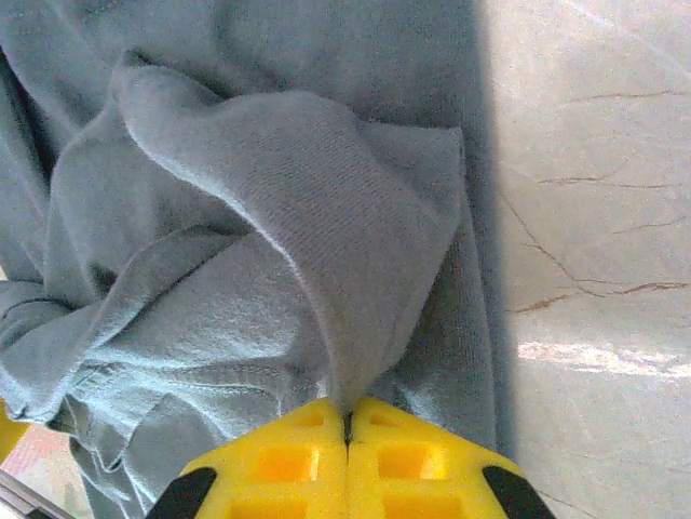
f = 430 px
Input: the depth at the shirt near (324, 227)?
A) 35 cm
B) 9 cm
C) 17 cm
D) 4 cm
Output: B) 9 cm
Input: Tell me if the point at (580, 489) is farther away than the point at (600, 28).
A) No
B) Yes
Output: B) Yes
Input: How far is the point at (343, 383) from where the picture was taken?
A) 13 cm
B) 9 cm
Output: B) 9 cm
Input: Give me the depth of the point at (417, 476).
A) 5 cm
B) 3 cm
C) 7 cm
Output: C) 7 cm
Input: Which sits closer to the camera, the point at (30, 270) or the point at (218, 24), in this frame?
A) the point at (30, 270)
B) the point at (218, 24)
Output: B) the point at (218, 24)
Input: Checking: how far is the point at (246, 311) from my camera right now?
A) 12 cm
B) 7 cm
Output: A) 12 cm
Input: Straight-line distance, the point at (246, 311) to the shirt near (324, 227)?
A) 8 cm
B) 3 cm
C) 14 cm
D) 4 cm
Output: D) 4 cm
